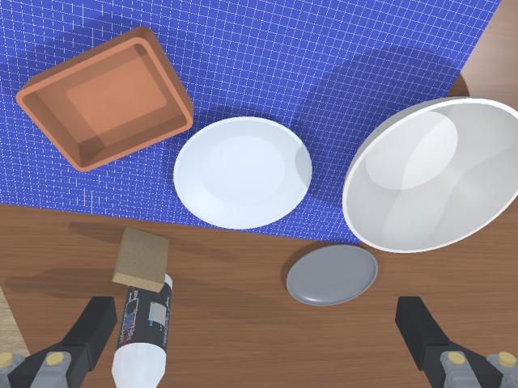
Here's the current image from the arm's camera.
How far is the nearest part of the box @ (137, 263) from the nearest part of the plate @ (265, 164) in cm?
6.5
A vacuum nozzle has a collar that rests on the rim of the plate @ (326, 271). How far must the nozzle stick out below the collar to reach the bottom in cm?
0.8
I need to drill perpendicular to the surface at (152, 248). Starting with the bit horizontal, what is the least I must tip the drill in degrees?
0
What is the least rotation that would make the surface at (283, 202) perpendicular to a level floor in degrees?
64
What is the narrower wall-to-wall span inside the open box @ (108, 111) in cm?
8.6
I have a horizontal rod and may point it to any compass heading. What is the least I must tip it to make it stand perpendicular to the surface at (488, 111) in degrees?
29
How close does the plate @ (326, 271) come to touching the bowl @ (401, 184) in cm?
7.4
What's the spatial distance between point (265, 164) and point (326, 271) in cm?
22.2
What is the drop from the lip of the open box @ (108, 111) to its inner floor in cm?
2.8
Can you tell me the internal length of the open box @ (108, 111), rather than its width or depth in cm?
12.4
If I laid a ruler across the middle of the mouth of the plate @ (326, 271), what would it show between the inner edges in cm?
13.2
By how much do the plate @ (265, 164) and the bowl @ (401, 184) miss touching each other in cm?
4.3
